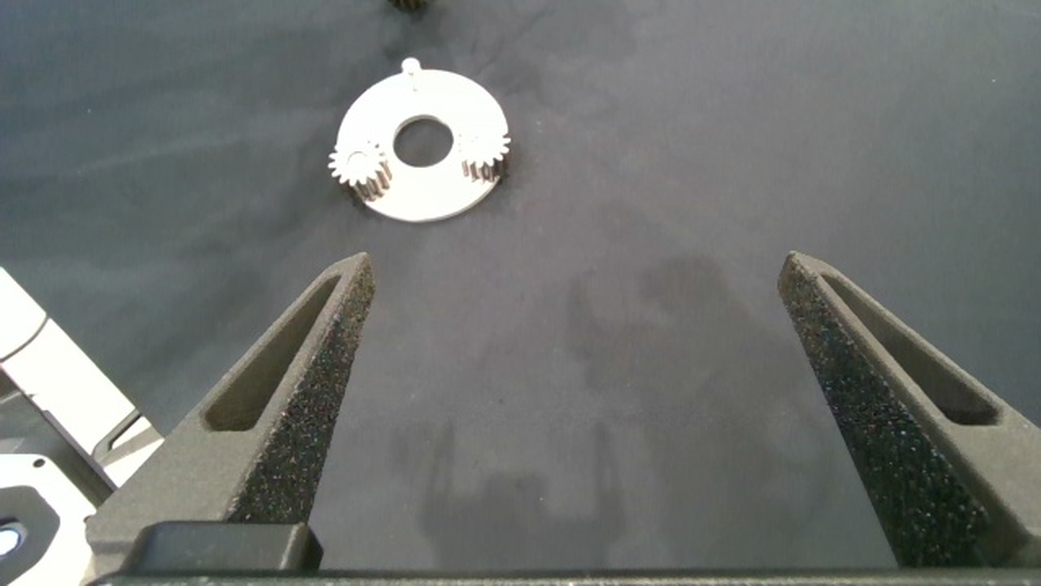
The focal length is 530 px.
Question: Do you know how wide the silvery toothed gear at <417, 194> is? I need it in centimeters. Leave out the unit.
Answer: 13.9

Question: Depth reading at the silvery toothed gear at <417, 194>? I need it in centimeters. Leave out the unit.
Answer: 41.3

